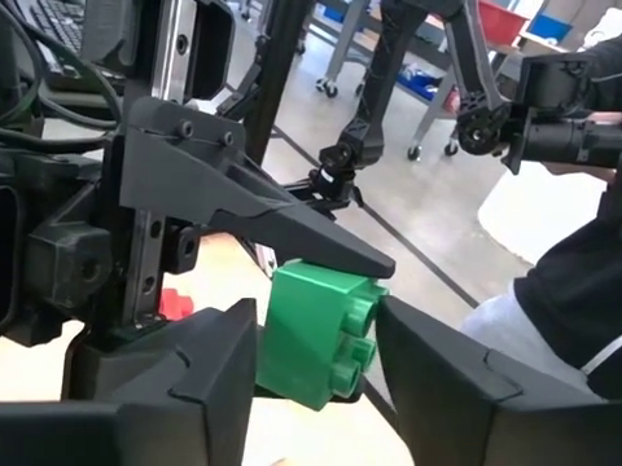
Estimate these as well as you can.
| 3D distance between the spot at (511, 143) and the spot at (293, 272) (centimetres) | 55 |
| sensor-to-green block at (318, 329) distance (centimetres) | 10 |
| camera distance the spot at (511, 143) minus the spot at (293, 272) (centimetres) | 47 |
| the spot at (104, 316) distance from viewpoint (centimetres) | 14 |
| the spot at (333, 325) depth (from camera) (centimetres) | 10 |
